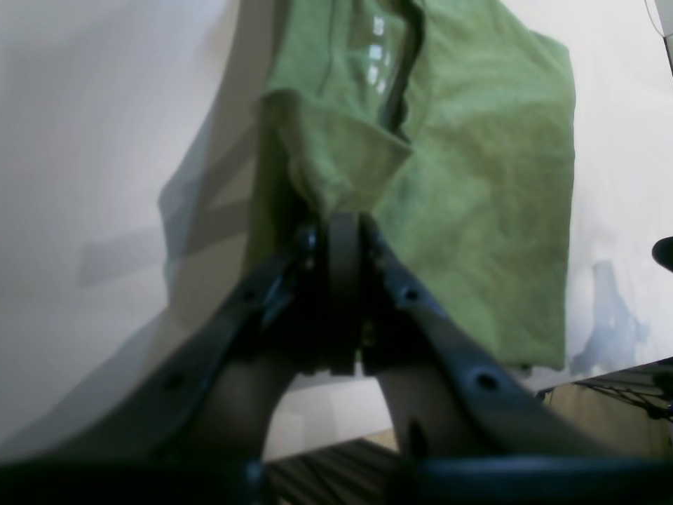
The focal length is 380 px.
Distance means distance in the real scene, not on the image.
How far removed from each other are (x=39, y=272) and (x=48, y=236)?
0.036 feet

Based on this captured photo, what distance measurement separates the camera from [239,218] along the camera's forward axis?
0.484ft

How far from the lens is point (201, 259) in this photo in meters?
0.138

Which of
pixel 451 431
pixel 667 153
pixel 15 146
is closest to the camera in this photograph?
pixel 451 431

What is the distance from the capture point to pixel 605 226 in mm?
348

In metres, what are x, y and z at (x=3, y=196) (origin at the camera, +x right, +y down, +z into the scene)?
(-0.096, -0.016, 0.108)

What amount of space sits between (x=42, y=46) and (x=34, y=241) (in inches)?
2.53

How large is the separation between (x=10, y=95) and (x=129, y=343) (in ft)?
0.274

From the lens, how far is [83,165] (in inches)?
4.78

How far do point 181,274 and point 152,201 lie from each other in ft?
0.089

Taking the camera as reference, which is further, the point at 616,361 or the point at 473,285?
the point at 616,361

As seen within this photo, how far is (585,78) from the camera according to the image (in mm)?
382

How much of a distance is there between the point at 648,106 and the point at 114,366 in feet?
2.039

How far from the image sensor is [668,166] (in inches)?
18.79

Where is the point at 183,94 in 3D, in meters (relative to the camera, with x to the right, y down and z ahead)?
(-0.058, -0.060, 0.145)

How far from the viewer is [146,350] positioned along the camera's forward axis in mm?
123

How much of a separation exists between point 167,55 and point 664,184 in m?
0.555

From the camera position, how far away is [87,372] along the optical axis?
113 mm

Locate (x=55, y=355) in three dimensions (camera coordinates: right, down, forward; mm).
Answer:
(-82, 30, 110)

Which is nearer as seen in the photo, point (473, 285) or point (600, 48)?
point (473, 285)

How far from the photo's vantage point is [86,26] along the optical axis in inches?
5.12

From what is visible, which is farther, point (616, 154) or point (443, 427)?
point (616, 154)

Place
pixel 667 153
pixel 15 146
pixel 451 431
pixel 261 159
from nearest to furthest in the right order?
pixel 451 431, pixel 15 146, pixel 261 159, pixel 667 153
